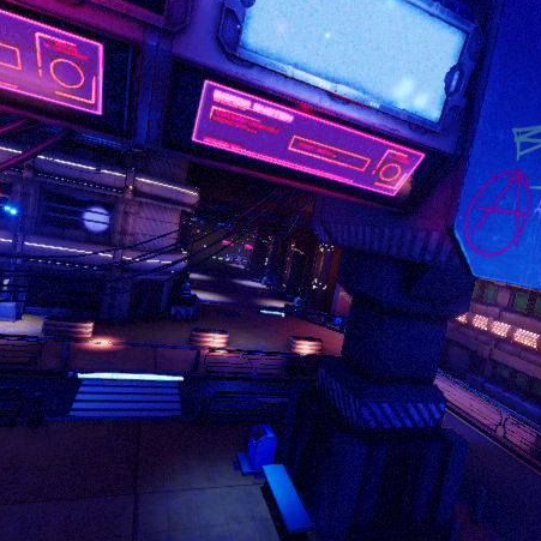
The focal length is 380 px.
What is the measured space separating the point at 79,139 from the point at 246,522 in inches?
735

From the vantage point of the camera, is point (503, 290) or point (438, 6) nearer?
point (438, 6)

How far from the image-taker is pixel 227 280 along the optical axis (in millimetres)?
51880

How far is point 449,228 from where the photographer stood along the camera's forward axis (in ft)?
20.7

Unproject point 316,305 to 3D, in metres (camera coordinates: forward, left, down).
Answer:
(37.84, -4.72, 3.48)

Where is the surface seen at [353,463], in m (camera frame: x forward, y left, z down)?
(9.20, -2.07, 4.75)

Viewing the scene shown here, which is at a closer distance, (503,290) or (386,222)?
(386,222)

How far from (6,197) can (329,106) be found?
23.2 meters

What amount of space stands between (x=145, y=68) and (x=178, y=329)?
22.2m

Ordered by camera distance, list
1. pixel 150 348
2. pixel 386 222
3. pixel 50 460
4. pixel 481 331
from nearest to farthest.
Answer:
1. pixel 386 222
2. pixel 50 460
3. pixel 150 348
4. pixel 481 331

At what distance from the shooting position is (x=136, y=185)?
928 inches

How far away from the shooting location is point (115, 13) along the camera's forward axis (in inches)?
189

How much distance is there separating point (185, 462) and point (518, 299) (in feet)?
68.6

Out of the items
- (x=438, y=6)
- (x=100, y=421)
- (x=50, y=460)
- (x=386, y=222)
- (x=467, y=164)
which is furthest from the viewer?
(x=100, y=421)

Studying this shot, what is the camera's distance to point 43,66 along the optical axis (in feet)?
17.1

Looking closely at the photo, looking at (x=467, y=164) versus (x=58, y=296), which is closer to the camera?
(x=467, y=164)

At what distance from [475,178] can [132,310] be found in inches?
939

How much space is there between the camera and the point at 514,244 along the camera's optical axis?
6.67m

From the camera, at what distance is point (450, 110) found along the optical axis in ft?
19.1

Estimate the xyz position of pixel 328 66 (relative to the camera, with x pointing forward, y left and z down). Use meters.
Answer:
(5.26, -0.82, -2.81)

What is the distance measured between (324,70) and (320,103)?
0.46 meters

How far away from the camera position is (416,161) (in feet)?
21.5

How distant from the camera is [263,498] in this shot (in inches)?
431
